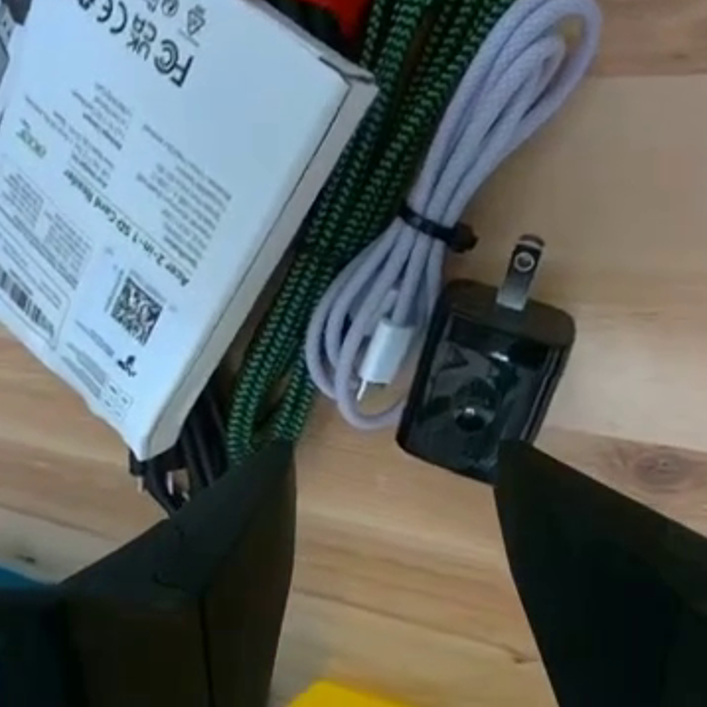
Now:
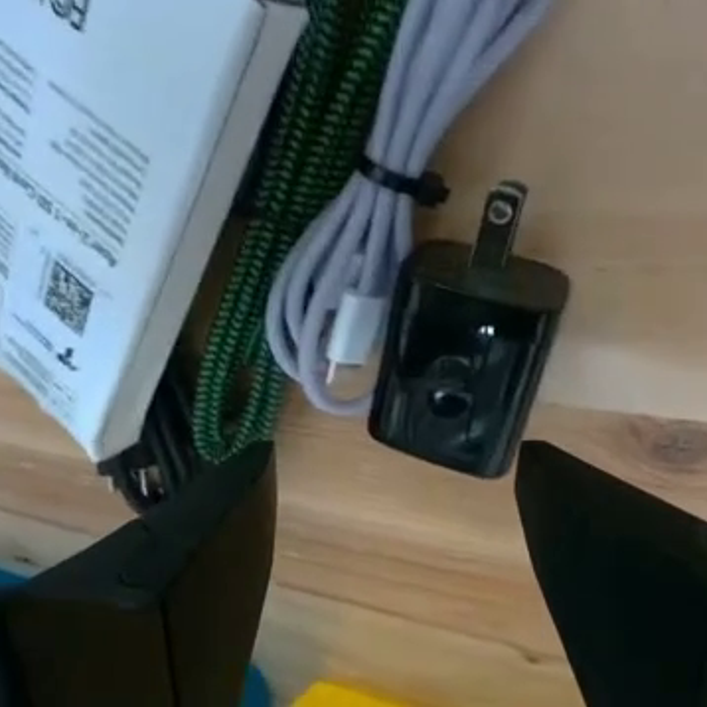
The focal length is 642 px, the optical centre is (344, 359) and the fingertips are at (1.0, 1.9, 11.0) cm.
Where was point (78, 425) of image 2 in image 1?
[127, 425]
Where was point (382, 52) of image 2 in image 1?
[427, 119]
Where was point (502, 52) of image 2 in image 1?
[531, 127]
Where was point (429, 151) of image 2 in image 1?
[463, 205]
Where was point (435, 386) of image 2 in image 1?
[464, 403]
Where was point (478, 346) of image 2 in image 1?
[502, 371]
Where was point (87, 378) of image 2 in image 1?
[145, 383]
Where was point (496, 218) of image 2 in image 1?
[520, 266]
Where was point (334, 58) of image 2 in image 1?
[384, 121]
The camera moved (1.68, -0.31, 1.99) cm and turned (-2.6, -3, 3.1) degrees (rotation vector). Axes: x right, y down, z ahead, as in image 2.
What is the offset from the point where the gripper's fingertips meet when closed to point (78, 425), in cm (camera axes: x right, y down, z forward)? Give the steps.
Match in image 1: (127, 425)
Lens distortion: small
Without the rotation = (127, 425) rotated by (2.6, 3, -3.1) degrees = (168, 405)
Disparity in x = 168 - 78 = 90 px
Pixels from centre = 168 - 344 = -176 px
Depth = (focal length × move right - pixels from centre × move ahead) / disparity = (642 × 1.68 - (-176) × 1.99) / 90 = (1078.56 - (-350.24)) / 90 = 1428.8 / 90 = 15.9 cm
Right of the camera = (x - centre x) × depth / focal length = (78 - 344) × 15.9 / 642 = -6.6 cm
Down from the camera = (y - centre y) × depth / focal length = (425 - 359) × 15.9 / 642 = 1.6 cm
From the fingertips = (right, down, depth) - fingertips = (-6.6, 1.6, 15.9) - (1.0, 1.9, 11.0) = (-7.6, -0.3, 4.9) cm
Would closing now pinch that exact spot? no
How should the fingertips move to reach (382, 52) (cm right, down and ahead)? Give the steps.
Match in image 1: (427, 119)
Lens distortion: small
Without the rotation = (427, 119) rotated by (2.6, 3, -3.1) degrees = (449, 78)
Disparity in x = 449 - 382 = 67 px
Pixels from centre = 449 - 344 = 105 px
Depth = (focal length × move right - pixels from centre × move ahead) / disparity = (642 × 1.68 - 105 × 1.99) / 67 = (1078.56 - 208.95) / 67 = 869.61 / 67 = 13.0 cm
Right of the camera = (x - centre x) × depth / focal length = (382 - 344) × 13.0 / 642 = 0.8 cm
Down from the camera = (y - centre y) × depth / focal length = (52 - 359) × 13.0 / 642 = -6.2 cm
From the fingertips = (right, down, depth) - fingertips = (0.8, -6.2, 13.0) - (1.0, 1.9, 11.0) = (-0.2, -8.1, 2.0) cm
Would closing now pinch that exact spot? no
